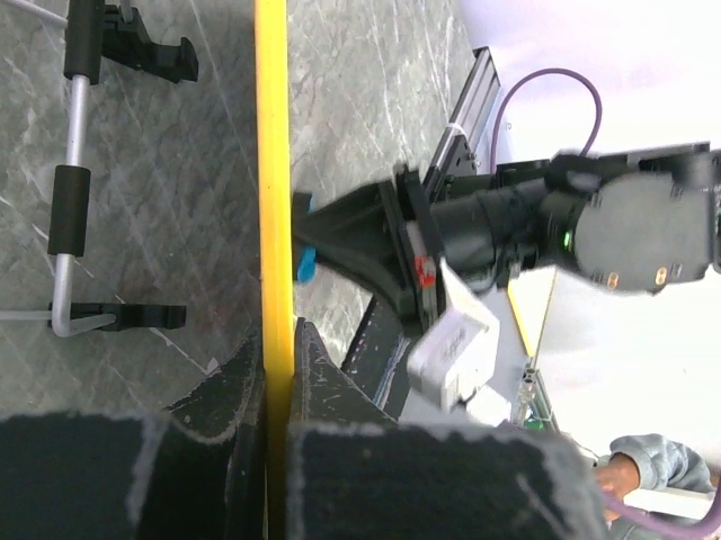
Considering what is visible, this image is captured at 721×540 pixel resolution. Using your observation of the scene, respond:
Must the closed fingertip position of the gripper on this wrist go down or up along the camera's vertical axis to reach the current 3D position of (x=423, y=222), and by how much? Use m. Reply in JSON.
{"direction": "up", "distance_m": 0.047}

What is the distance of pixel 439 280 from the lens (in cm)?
28.4

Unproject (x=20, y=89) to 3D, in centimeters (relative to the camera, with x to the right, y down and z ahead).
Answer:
(-16.7, -8.9, 22.3)

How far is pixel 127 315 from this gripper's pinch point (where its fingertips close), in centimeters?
13.9

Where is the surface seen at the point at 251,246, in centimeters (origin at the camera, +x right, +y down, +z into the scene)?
(-8.1, -1.7, 35.6)

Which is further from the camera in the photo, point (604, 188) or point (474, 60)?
point (474, 60)

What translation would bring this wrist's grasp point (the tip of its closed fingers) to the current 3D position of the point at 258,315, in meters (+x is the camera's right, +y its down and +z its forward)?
(-0.057, 0.016, 0.216)

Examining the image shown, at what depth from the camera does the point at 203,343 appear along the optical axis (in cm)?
32.0

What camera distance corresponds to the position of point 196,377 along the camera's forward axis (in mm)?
315

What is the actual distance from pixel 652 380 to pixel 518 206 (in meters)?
1.38

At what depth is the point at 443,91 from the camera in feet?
2.08

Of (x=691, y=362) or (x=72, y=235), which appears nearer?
(x=72, y=235)

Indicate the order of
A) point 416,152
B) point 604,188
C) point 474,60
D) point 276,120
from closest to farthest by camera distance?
point 276,120, point 604,188, point 416,152, point 474,60

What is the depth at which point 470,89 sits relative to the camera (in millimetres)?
706

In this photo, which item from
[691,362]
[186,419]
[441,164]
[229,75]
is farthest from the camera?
[691,362]

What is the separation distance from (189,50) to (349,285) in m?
0.25

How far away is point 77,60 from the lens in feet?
0.46

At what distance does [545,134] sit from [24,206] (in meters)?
0.79

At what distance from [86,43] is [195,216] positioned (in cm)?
17.7

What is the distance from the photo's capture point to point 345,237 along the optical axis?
332 millimetres

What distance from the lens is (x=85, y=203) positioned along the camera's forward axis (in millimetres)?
139

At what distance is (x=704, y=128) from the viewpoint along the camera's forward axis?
28.83 inches

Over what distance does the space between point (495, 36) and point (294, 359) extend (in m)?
0.77

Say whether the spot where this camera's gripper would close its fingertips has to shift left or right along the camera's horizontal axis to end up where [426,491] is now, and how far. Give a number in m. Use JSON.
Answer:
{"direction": "right", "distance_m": 0.025}

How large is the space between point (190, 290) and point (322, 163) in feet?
0.58

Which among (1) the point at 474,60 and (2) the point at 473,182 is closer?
(2) the point at 473,182

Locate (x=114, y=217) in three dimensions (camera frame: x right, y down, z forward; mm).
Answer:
(-141, -30, 266)
